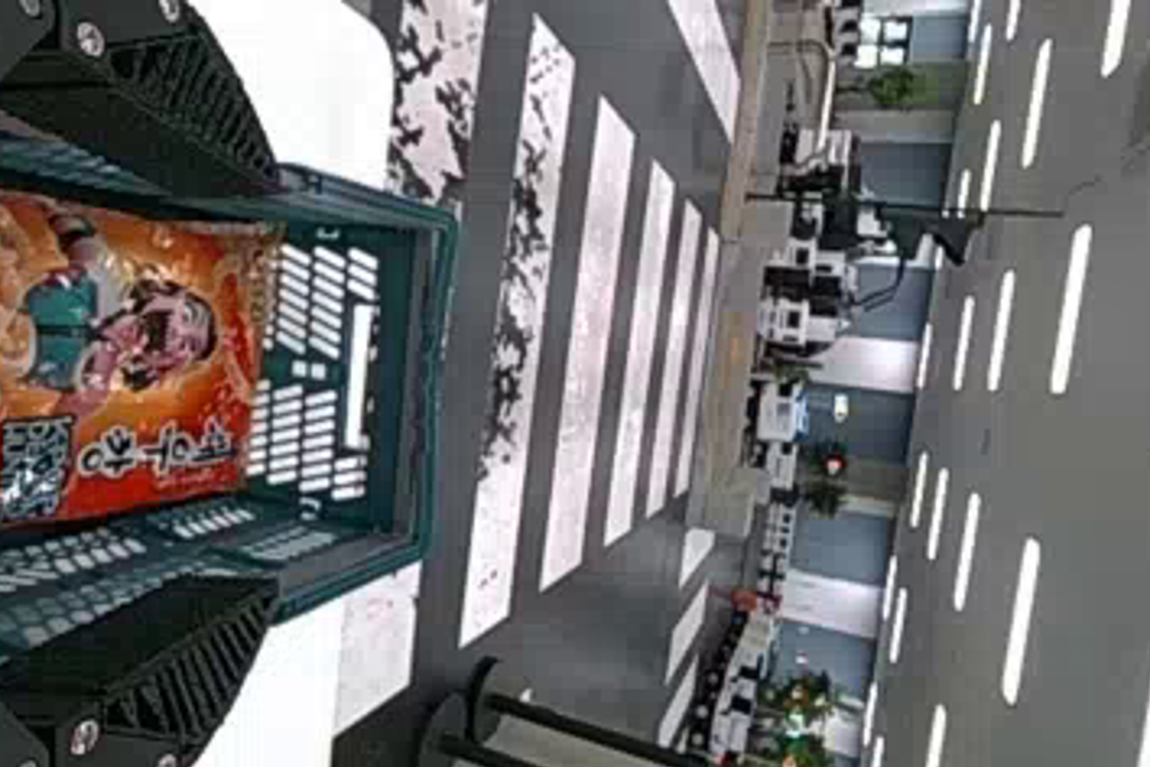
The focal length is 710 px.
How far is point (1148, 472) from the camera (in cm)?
370.9
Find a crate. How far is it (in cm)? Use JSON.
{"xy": [323, 528], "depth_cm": 42.3}
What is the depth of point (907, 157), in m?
12.805
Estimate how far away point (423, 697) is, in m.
2.353
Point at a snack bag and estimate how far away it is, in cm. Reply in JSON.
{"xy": [108, 303], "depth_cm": 33.0}
